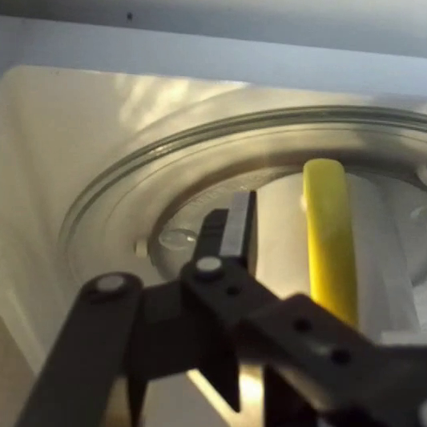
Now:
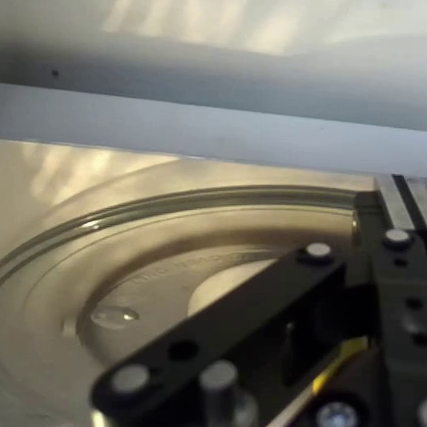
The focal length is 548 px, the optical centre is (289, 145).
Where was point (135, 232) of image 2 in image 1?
[203, 154]
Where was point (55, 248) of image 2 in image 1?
[135, 170]
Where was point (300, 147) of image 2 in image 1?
[348, 75]
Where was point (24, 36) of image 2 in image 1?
out of view
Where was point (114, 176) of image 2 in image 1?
[191, 103]
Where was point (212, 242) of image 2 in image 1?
[267, 162]
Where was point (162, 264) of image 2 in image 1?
[223, 185]
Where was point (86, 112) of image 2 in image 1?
[163, 48]
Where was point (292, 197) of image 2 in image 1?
[343, 117]
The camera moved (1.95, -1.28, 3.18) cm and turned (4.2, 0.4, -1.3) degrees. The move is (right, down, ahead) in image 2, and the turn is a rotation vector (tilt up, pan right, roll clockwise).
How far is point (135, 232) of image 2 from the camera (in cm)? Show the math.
Same point in image 1: (203, 154)
Lens distortion: small
With the camera's turn undone = (203, 154) rotated by (-4.2, -0.4, 1.3) degrees = (198, 192)
Disparity in x = 198 - 135 = 63 px
Pixels from centre = 198 - 289 = -91 px
Depth = (focal length · move right - pixels from centre · move ahead) / disparity = (548 · 1.95 - (-91) · 3.18) / 63 = (1068.6 - (-289.38)) / 63 = 1357.98 / 63 = 21.6 cm
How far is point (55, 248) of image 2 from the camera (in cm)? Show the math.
Same point in image 1: (135, 170)
Lens distortion: small
With the camera's turn undone = (135, 170) rotated by (-4.2, -0.4, 1.3) degrees = (129, 207)
Disparity in x = 129 - 55 = 74 px
Pixels from centre = 129 - 289 = -160 px
Depth = (focal length · move right - pixels from centre · move ahead) / disparity = (548 · 1.95 - (-160) · 3.18) / 74 = (1068.6 - (-508.8)) / 74 = 1577.4 / 74 = 21.3 cm
